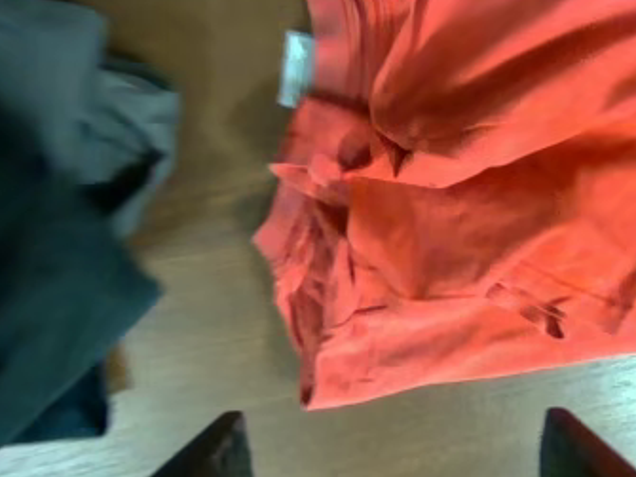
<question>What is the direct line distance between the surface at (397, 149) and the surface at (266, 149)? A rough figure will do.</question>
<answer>About 66 mm.</answer>
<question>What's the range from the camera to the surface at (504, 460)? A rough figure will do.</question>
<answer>About 377 mm.</answer>
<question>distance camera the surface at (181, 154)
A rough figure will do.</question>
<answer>About 306 mm.</answer>
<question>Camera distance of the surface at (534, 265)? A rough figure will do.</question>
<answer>About 295 mm.</answer>
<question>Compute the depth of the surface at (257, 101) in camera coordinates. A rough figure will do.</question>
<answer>About 297 mm.</answer>
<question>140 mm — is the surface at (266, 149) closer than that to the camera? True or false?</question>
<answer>False.</answer>
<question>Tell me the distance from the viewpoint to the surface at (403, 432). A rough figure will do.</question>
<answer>About 368 mm.</answer>
